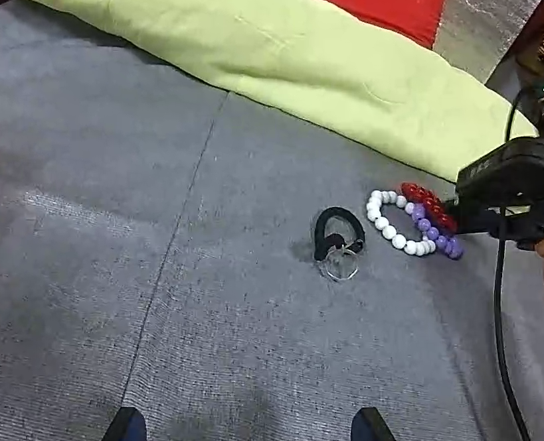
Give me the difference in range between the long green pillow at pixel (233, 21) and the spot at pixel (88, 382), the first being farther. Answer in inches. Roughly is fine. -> My estimate is 8 inches.
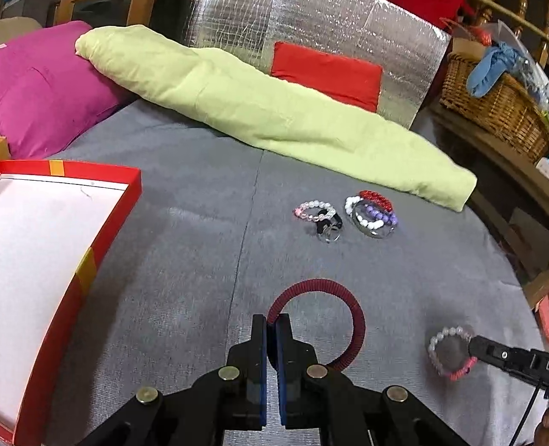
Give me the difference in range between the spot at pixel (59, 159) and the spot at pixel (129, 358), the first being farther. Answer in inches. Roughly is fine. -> My estimate is 5 inches.
